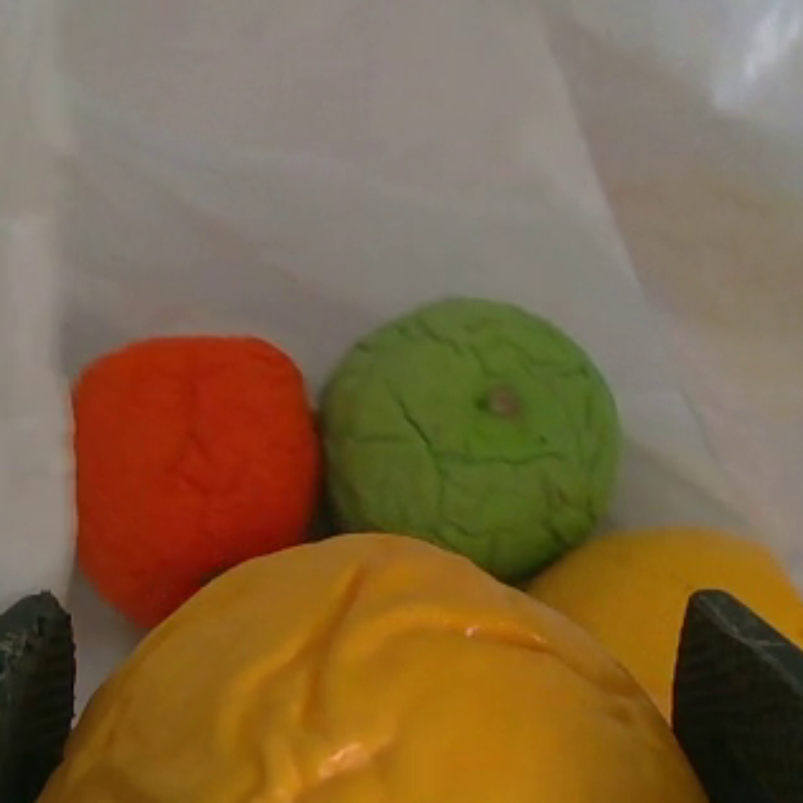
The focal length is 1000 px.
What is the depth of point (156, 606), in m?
0.180
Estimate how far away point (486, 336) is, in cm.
20.6
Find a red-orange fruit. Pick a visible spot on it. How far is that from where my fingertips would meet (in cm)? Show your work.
Where the fingertips would meet: at (374, 650), depth ≈ 9.6 cm
Red-orange fruit: at (191, 466), depth ≈ 18.3 cm
Forward = object depth - fingertip depth = 18.3 - 9.6 = 8.7 cm
Right of the fingertips ≈ -3.2 cm
Down from the fingertips ≈ -0.4 cm
Distance = sqrt(forward^2 + right^2 + down^2) = sqrt(8.7^2 + (-3.2)^2 + (-0.4)^2) = 9.3 cm
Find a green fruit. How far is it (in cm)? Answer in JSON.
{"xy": [471, 430], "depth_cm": 19.2}
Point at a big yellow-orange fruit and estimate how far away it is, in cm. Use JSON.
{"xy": [364, 773], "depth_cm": 7.0}
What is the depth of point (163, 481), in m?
0.181
